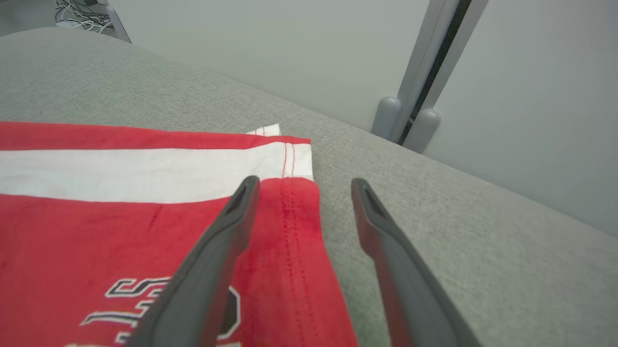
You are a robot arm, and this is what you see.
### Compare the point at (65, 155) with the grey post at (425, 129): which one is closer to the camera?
The point at (65, 155), it seems.

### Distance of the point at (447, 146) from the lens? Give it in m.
Its depth is about 0.432 meters.

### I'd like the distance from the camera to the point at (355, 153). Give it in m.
I'd say 0.180 meters.

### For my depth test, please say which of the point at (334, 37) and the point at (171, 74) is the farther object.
The point at (334, 37), by depth.

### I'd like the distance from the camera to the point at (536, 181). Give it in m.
It's roughly 0.384 meters from the lens.

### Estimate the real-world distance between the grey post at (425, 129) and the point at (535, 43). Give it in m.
I get 0.185 meters.

